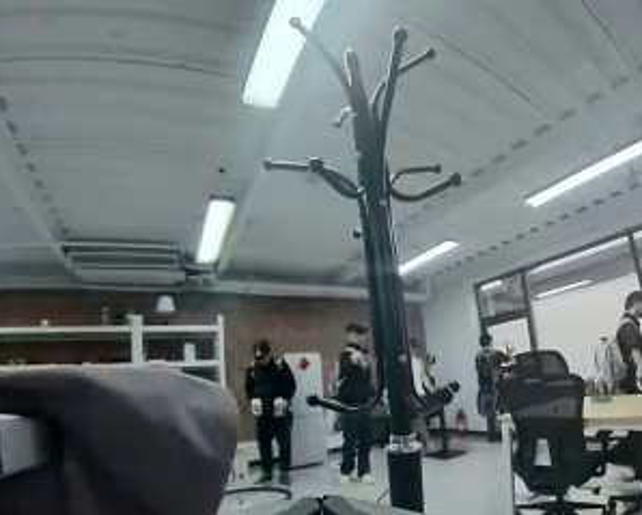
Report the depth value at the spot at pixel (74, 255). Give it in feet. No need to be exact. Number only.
8

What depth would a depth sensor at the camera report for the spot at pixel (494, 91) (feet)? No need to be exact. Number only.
5

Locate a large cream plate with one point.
Not in frame

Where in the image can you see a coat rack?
(375, 205)

